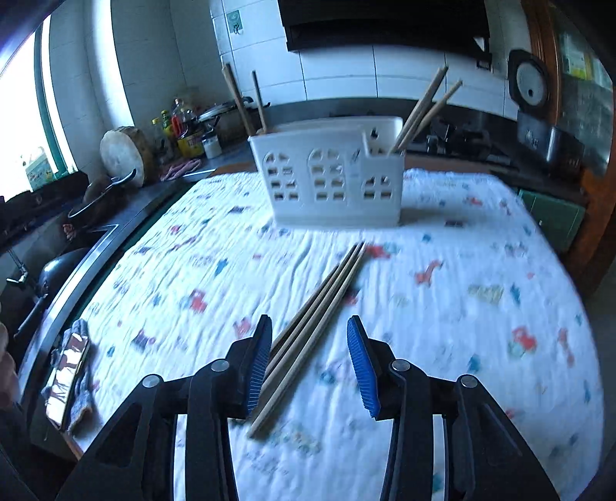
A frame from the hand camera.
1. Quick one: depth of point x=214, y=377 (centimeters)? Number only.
6.8
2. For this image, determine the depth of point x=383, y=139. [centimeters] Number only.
28.0
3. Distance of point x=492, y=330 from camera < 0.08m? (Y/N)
N
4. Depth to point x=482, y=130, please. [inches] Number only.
23.1
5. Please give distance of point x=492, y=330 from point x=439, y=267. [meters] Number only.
0.100
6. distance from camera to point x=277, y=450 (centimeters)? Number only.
14.1
